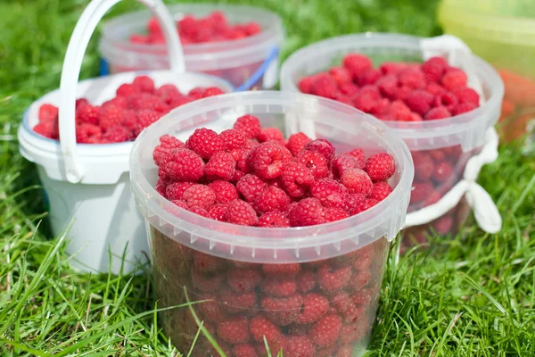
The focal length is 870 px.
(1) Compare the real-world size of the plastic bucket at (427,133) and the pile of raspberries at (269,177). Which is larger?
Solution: plastic bucket
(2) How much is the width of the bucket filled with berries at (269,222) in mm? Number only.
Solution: 157
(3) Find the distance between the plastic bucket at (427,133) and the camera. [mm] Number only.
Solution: 593
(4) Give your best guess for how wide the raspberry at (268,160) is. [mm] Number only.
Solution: 21
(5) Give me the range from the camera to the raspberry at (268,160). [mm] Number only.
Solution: 504
